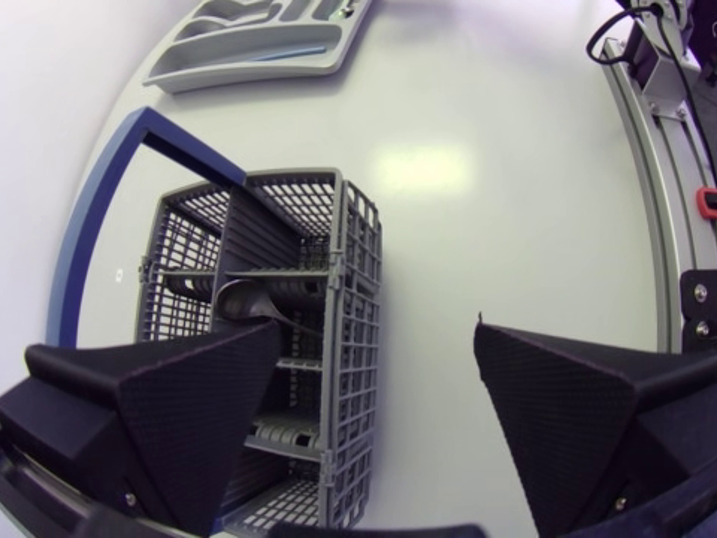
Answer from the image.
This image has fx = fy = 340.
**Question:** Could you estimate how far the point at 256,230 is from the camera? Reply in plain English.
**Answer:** Estimated at 23 cm.

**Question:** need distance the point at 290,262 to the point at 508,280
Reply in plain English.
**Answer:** It comes to 18 cm.

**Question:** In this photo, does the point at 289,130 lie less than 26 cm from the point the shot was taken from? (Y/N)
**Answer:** N

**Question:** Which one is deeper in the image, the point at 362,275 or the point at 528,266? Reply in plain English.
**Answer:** It's the point at 528,266.

